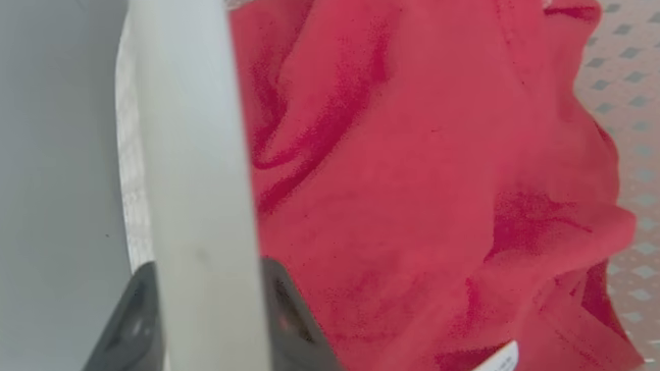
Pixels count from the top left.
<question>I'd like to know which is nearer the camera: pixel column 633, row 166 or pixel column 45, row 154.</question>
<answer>Pixel column 45, row 154.</answer>
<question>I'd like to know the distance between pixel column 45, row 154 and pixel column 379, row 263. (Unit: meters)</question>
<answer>0.143 meters.</answer>
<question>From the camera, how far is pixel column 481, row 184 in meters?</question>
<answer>0.175 meters.</answer>
